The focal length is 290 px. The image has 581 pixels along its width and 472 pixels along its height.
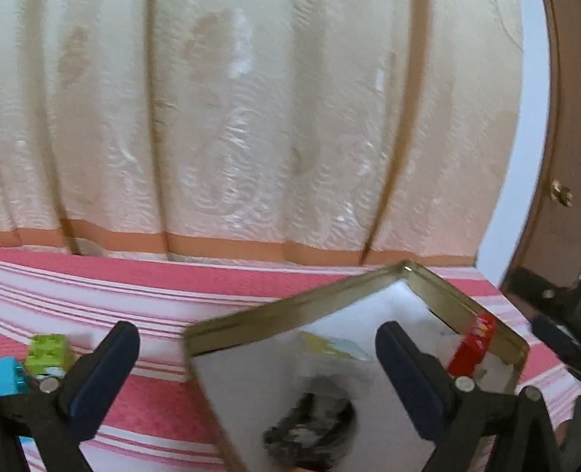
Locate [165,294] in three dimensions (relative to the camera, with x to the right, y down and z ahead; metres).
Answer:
(-0.135, 0.064, 0.284)

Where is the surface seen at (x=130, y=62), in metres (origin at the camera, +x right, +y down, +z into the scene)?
(-0.156, -0.180, 0.217)

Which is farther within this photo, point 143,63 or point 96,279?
point 96,279

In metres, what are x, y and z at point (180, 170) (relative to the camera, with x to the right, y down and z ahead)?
(-0.125, -0.076, 0.302)

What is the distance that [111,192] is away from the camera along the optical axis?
0.936ft

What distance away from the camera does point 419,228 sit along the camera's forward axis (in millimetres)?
391

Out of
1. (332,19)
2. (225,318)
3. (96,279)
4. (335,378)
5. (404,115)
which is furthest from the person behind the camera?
(404,115)

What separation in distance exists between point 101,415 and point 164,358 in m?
0.163

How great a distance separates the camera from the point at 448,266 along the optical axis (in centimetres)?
45.2

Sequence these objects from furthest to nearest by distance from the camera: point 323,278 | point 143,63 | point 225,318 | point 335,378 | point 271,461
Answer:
point 323,278
point 143,63
point 225,318
point 335,378
point 271,461

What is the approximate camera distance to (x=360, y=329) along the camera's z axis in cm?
27.4

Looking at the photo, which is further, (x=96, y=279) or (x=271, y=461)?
(x=96, y=279)

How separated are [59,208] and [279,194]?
300 millimetres

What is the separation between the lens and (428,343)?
0.268m

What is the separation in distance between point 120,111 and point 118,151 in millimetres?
45

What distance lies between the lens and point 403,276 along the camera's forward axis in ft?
1.124

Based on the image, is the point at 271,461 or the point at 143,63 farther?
the point at 143,63

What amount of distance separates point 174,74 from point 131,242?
0.694 feet

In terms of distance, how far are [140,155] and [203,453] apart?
11.40 inches

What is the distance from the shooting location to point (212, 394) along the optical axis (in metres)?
0.178

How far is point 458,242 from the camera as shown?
1.411 ft

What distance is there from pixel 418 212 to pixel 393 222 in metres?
0.044

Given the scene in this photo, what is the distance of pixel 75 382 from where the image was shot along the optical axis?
57 mm
